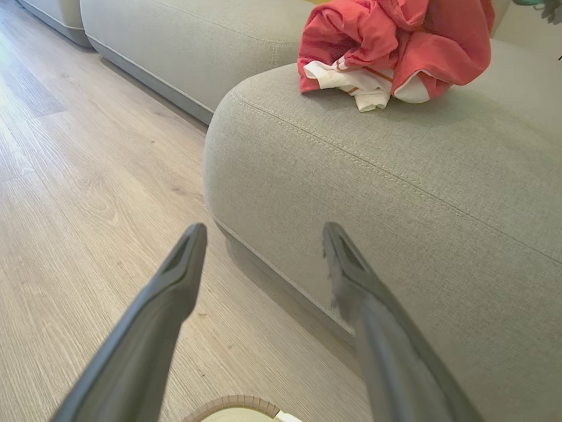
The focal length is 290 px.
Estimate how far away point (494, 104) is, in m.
0.392
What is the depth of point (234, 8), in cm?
78.6
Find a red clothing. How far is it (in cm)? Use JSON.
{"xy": [400, 42], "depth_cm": 32.1}
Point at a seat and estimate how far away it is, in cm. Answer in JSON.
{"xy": [431, 199], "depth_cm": 28.2}
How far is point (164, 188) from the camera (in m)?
0.742
